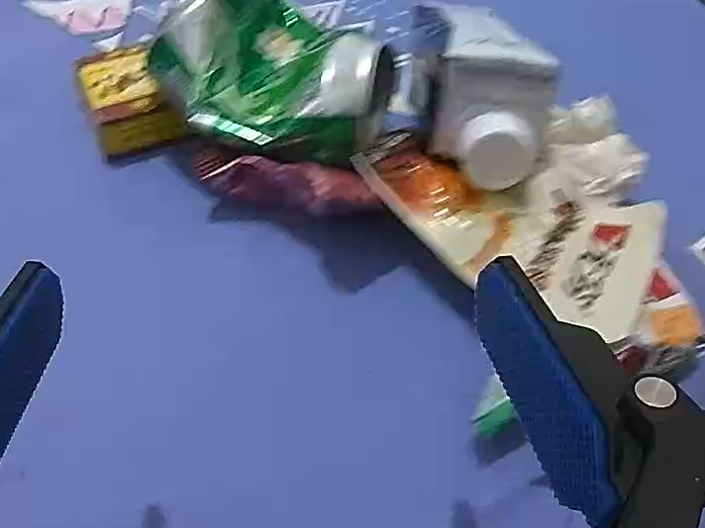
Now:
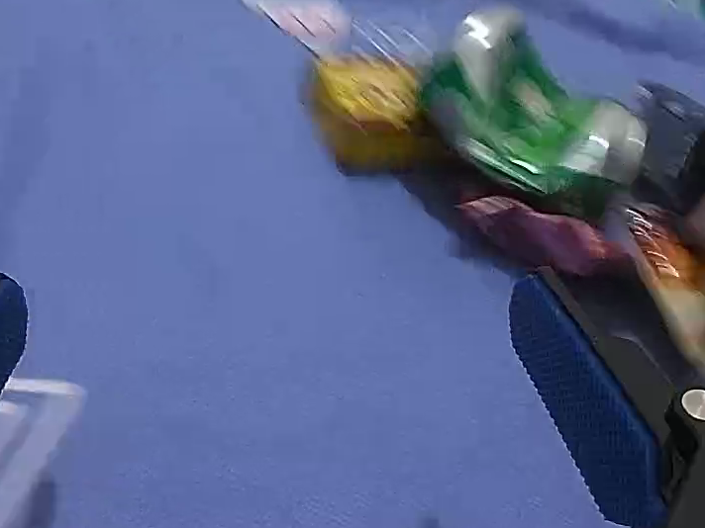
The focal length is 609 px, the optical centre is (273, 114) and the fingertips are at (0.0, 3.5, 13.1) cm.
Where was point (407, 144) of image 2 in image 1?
[158, 121]
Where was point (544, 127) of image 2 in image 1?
[285, 75]
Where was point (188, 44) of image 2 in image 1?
out of view
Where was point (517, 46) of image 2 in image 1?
[255, 0]
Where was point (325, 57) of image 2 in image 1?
[92, 53]
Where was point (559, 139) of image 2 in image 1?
[293, 86]
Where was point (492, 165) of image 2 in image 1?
[211, 129]
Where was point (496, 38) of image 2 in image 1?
[204, 1]
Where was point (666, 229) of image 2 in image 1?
[418, 154]
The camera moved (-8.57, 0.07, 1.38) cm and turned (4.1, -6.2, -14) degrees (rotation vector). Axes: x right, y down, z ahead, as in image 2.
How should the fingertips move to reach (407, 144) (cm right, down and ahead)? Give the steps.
Match in image 1: (158, 121)
Lens distortion: small
Without the rotation = (158, 121) rotated by (-4.1, 6.2, 14) degrees = (221, 144)
Disparity in x = 221 − 407 = -186 px
Pixels from centre = 221 − 273 = -52 px
Depth = (focal length × move right − pixels from centre × move ahead) ÷ disparity = (609 × (-8.57) − (-52) × 1.38) ÷ (-186) = (-5219.13 − (-71.76)) ÷ (-186) = -5147.37 ÷ (-186) = 27.7 cm
Right of the camera = (x − centre x) × depth ÷ focal length = (407 − 273) × 27.7 ÷ 609 = 6.1 cm
Down from the camera = (y − centre y) × depth ÷ focal length = (144 − 114) × 27.7 ÷ 609 = 1.4 cm
Offset = (right, down, depth) − fingertips = (6.1, 1.4, 27.7) − (0.0, 3.5, 13.1) = (6.1, -2.1, 14.6) cm
Between the fingers? no
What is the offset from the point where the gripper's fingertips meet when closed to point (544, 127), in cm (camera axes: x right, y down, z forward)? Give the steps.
Match in image 1: (285, 75)
Lens distortion: too large to triangulate
Depth ≈ 24.7 cm
Right of the camera ≈ 11.8 cm
Down from the camera ≈ 0.5 cm
Offset = (right, down, depth) − fingertips = (11.8, 0.5, 24.7) − (0.0, 3.5, 13.1) = (11.8, -3.0, 11.6) cm
Between the fingers? no
